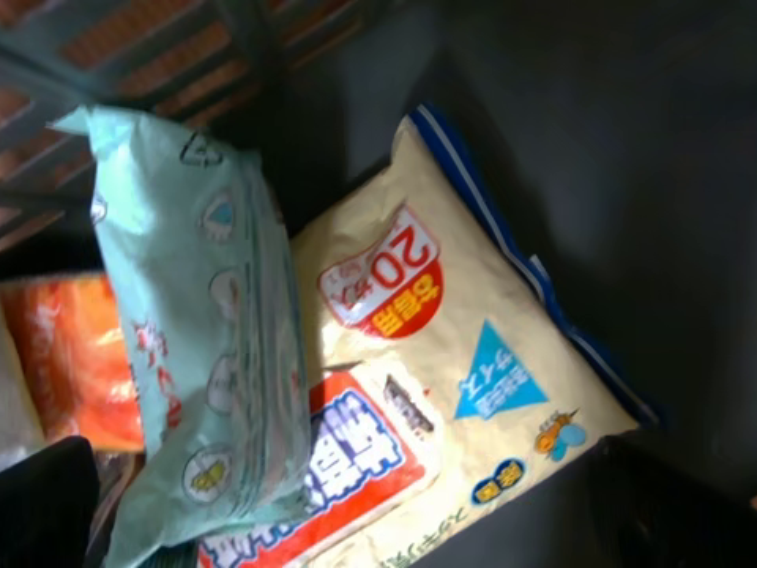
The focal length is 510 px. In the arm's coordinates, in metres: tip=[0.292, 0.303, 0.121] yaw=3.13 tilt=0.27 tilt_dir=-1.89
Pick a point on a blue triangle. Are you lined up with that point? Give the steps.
Blue triangle: at (499, 387)
Spot straight below the gripper: (316, 351)
Offset right in the picture ≈ 0.057 m
Offset up in the picture ≈ -0.010 m
Picture right, in the arm's axes = (cos(yaw), sin(yaw)) = (cos(3.13), sin(3.13)) = (-1.000, 0.012)
Picture up, in the arm's axes = (-sin(yaw), cos(yaw)) = (-0.012, -1.000)
Move = offset right × picture right + offset up × picture up = 0.057 × (-1.000, 0.012) + (-0.010) × (-0.012, -1.000) = (-0.057, 0.011) m
Goal = tip + move = (0.292, 0.303) + (-0.057, 0.011) = (0.235, 0.314) m
Length of the move = √((-0.057)² + 0.011²) = 0.058 m
Lined up (within 0.02 m)? 0.058 ≥ 0.02, so no
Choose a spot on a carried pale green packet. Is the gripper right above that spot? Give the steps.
Carried pale green packet: at (191, 234)
Spot straight below the gripper: (316, 351)
Offset right in the picture ≈ -0.028 m
Offset up in the picture ≈ 0.041 m
Picture right, in the arm's axes = (cos(yaw), sin(yaw)) = (cos(3.13), sin(3.13)) = (-1.000, 0.012)
Picture up, in the arm's axes = (-sin(yaw), cos(yaw)) = (-0.012, -1.000)
Move = offset right × picture right + offset up × picture up = -0.028 × (-1.000, 0.012) + 0.041 × (-0.012, -1.000) = (0.028, -0.041) m
Goal = tip + move = (0.292, 0.303) + (0.028, -0.041) = (0.320, 0.262) m
Length of the move = √(0.028² + (-0.041)²) = 0.050 m
Lined up (within 0.02 m)? 0.050 ≥ 0.02, so no
